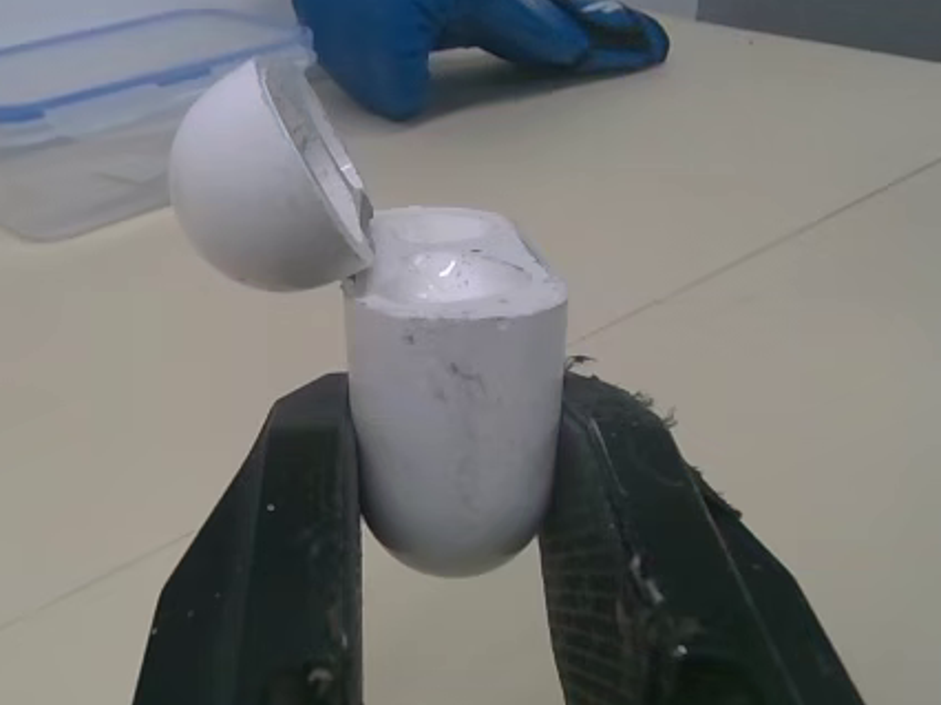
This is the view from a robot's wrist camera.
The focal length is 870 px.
Query: To grasp the lid at [252, 180], what opening width is needed? Use centimeters.
Result: About 1.6 cm.
